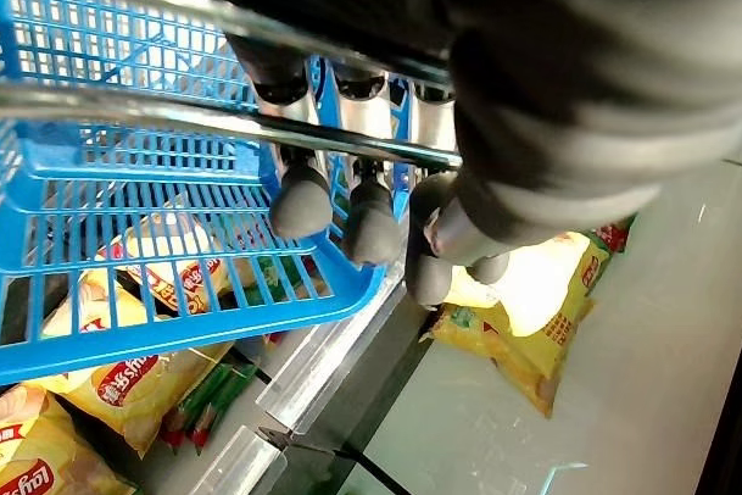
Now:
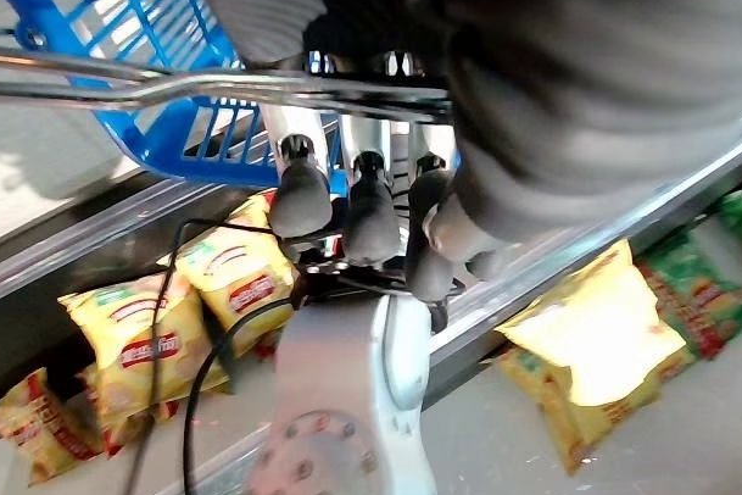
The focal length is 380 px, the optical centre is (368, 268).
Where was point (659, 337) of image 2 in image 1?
[565, 242]
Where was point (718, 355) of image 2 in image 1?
[625, 245]
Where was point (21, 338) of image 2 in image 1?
out of view
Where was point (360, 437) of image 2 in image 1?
out of view
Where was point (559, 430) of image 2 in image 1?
[518, 375]
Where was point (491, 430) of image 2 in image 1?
[457, 406]
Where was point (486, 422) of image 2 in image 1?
[449, 400]
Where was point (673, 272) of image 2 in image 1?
hidden
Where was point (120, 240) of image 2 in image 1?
out of view
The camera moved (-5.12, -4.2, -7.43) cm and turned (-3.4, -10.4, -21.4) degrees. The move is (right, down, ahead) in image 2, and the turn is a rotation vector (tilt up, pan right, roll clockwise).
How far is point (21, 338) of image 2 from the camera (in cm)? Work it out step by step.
Match in image 1: out of view, so can't triangulate
Depth by eye ≈ 62.8 cm
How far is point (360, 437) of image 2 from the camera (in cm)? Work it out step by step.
Match in image 1: out of view, so can't triangulate
Depth by eye ≈ 12.3 cm
